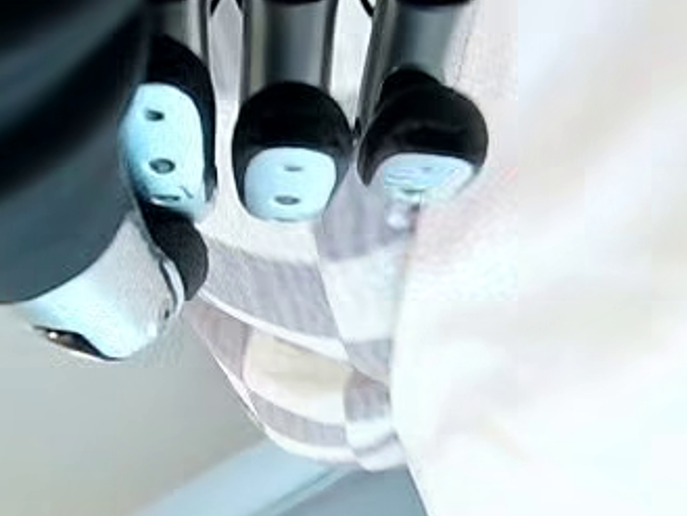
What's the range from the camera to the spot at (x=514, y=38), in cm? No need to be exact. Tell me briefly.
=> In this image, the depth of the spot at (x=514, y=38) is roughly 19cm.
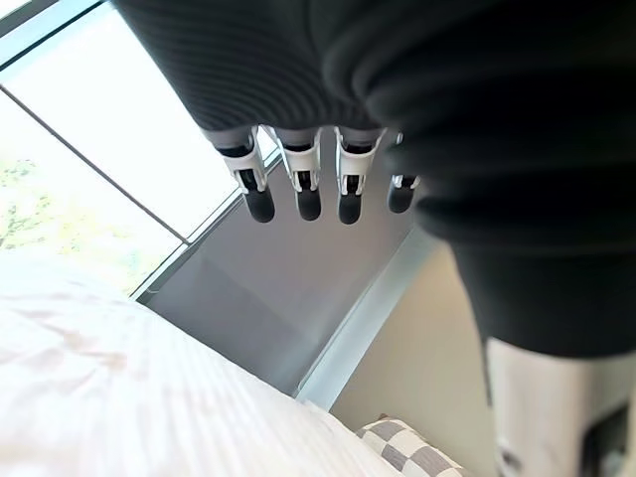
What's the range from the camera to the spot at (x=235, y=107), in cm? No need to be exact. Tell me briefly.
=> In this image, the depth of the spot at (x=235, y=107) is roughly 8cm.
